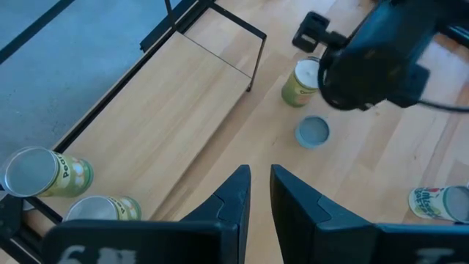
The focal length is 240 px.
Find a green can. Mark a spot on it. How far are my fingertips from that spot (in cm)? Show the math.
Where the fingertips would meet: pixel (258, 176), depth ≈ 11.0 cm
Green can: pixel (42, 173), depth ≈ 31.9 cm
Forward = object depth − fingertip depth = 31.9 − 11.0 = 20.9 cm
Right of the fingertips ≈ -27.4 cm
Down from the fingertips ≈ 3.4 cm
Straight-line distance = √(forward² + right² + down²) = √(20.9² + (-27.4)² + 3.4²) = 34.6 cm
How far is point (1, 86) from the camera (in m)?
1.361
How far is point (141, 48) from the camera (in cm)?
96.3
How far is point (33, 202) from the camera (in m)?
0.412
